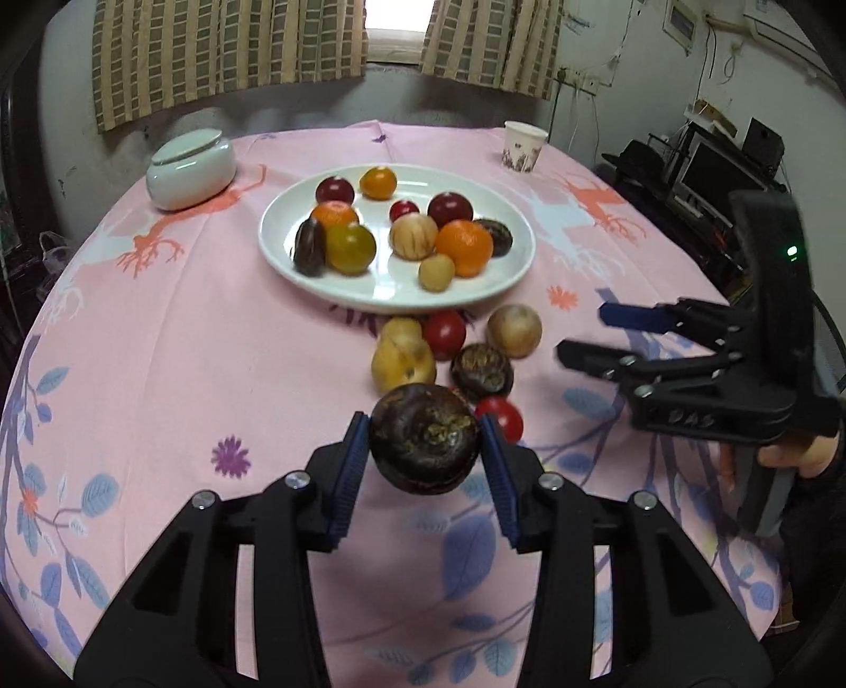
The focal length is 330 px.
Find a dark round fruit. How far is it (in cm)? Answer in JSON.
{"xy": [424, 433], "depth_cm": 10.6}
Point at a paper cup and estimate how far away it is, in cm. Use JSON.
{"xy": [524, 139], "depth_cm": 41.6}
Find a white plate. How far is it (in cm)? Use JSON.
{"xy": [389, 287], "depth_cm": 25.1}
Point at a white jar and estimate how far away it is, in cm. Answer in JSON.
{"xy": [195, 165], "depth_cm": 29.0}
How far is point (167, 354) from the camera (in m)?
0.187
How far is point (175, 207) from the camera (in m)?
0.309
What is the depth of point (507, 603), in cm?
12.0
